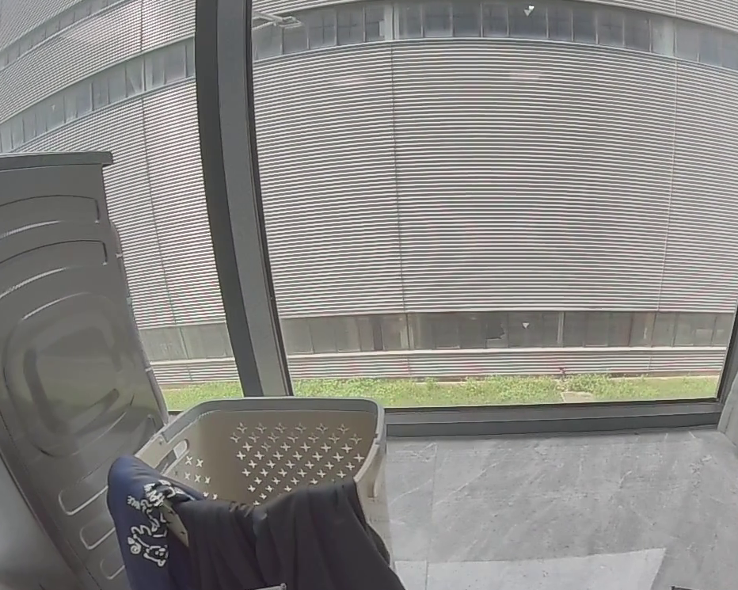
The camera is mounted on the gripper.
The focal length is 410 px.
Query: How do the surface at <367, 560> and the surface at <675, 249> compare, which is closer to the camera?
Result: the surface at <367, 560>
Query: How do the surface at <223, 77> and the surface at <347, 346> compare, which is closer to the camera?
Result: the surface at <223, 77>
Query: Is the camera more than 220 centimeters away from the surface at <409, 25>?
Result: no
